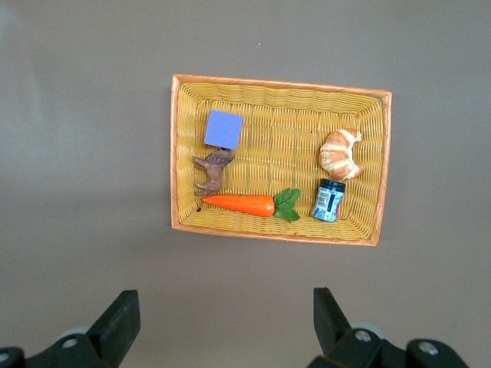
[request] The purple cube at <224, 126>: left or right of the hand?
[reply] left
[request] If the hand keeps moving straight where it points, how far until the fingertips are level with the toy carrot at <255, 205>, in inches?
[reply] 16.5
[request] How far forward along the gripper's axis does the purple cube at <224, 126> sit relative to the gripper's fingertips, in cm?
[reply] 38.3
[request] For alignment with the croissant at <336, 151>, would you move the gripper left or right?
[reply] right
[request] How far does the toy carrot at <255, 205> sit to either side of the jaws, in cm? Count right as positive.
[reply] +3.0
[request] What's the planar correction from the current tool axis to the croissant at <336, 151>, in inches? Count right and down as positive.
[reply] (+7.1, -3.0)
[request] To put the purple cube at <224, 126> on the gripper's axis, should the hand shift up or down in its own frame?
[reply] up
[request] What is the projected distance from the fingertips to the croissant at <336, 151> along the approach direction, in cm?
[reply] 39.8
